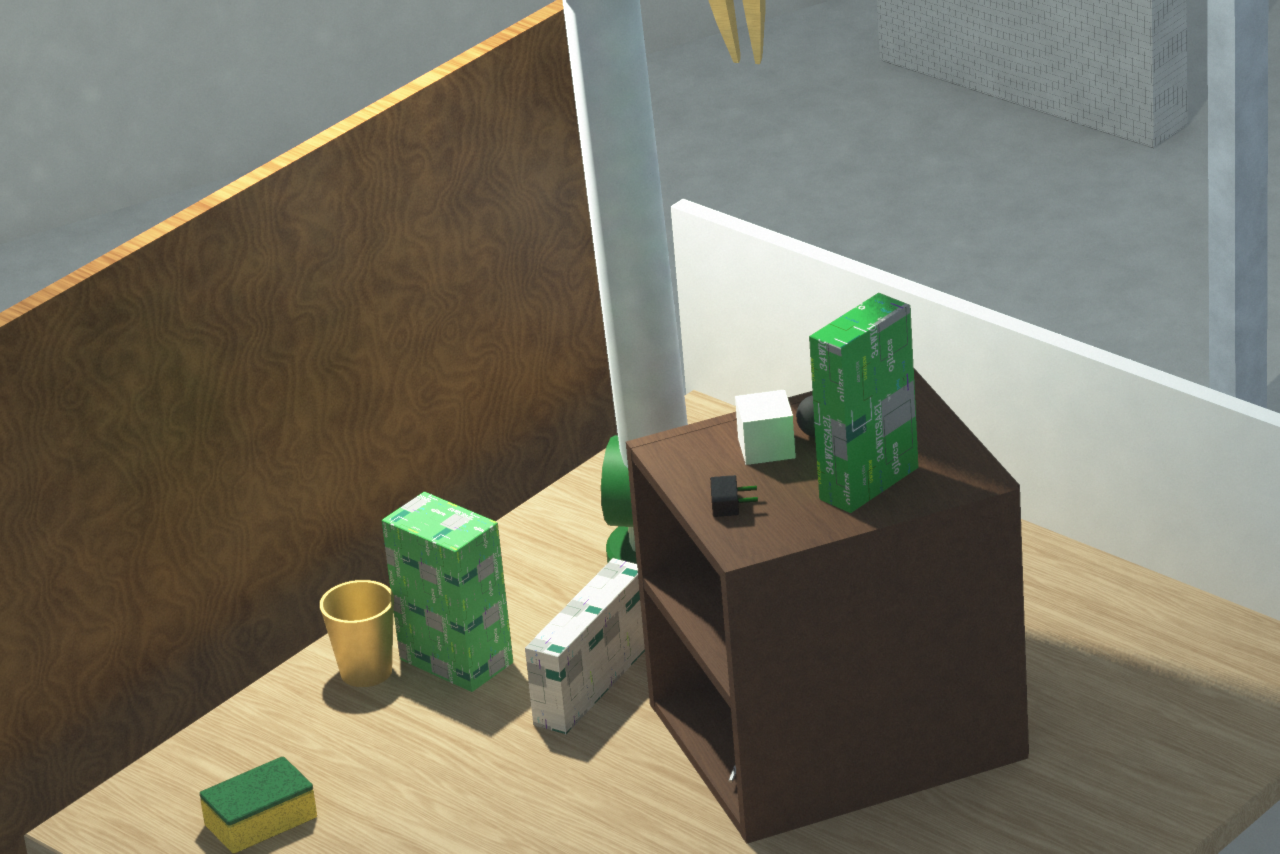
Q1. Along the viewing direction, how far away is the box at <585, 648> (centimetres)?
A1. 407 cm

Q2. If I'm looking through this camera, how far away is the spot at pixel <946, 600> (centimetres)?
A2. 386 cm

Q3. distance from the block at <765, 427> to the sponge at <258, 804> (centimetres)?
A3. 60 cm

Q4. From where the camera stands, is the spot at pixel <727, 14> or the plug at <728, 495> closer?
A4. the plug at <728, 495>

